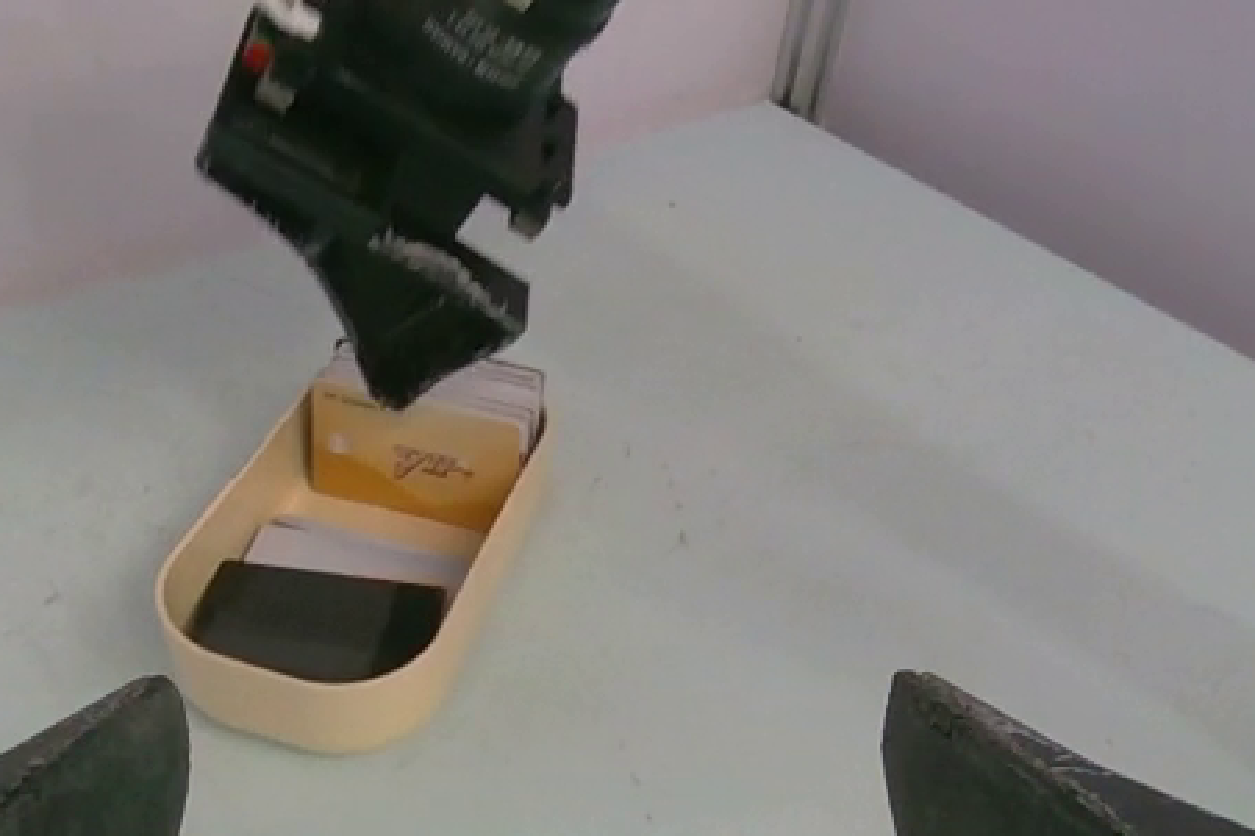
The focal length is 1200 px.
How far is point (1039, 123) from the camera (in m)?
0.75
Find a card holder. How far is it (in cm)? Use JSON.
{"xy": [331, 720], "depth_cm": 39.3}
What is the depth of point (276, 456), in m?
0.47
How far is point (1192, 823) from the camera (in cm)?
9.5
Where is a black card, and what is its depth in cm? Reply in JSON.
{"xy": [323, 626], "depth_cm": 43.1}
